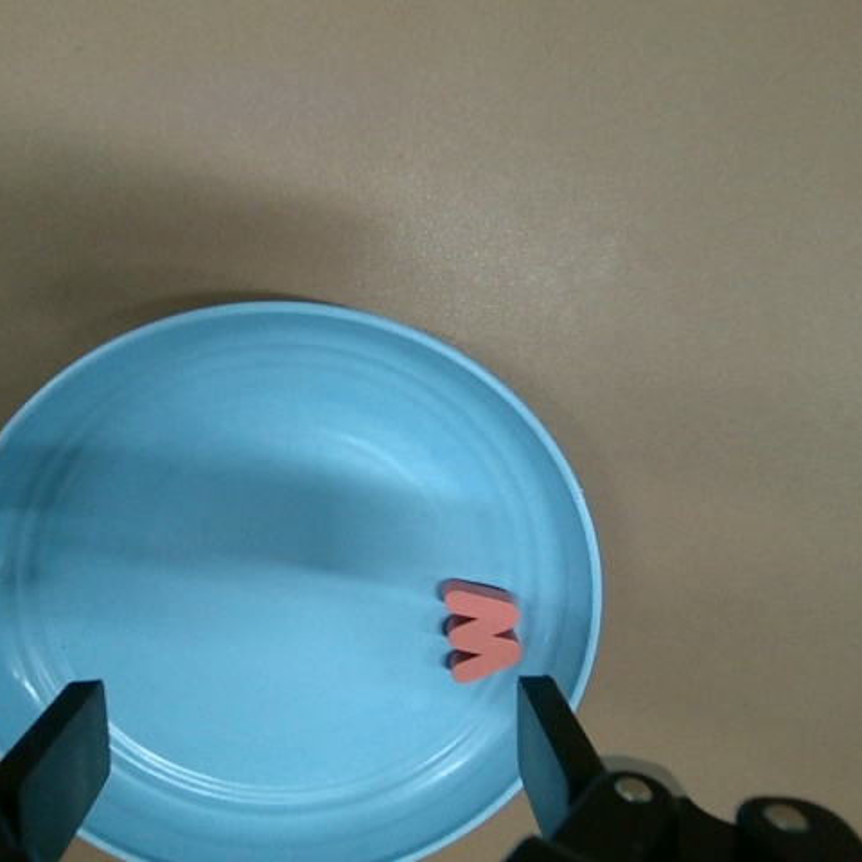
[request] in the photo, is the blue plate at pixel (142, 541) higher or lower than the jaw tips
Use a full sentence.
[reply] In the photo, the blue plate at pixel (142, 541) appears higher than the jaw tips.
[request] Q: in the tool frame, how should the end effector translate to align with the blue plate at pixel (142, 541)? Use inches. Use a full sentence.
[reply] The planar move that aligns the end effector with the blue plate is 2.3 in to the left and 0.7 in up.
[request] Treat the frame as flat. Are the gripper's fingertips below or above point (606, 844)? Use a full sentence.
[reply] In the frame, the gripper's fingertips are above point (606, 844).
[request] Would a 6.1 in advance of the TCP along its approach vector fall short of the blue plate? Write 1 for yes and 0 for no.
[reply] 0
